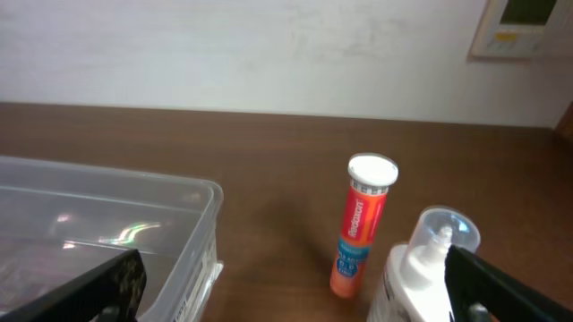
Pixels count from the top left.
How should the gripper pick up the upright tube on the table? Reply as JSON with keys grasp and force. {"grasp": "close on the sides around mid-body, keep it vertical", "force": "light to moderate"}
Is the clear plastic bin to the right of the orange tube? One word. No
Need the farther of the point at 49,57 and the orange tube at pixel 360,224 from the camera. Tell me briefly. The point at 49,57 is further away.
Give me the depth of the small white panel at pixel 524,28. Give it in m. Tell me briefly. The depth is 0.500 meters.
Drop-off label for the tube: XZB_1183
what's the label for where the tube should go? XZB_1183
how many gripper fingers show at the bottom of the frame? Two fingers
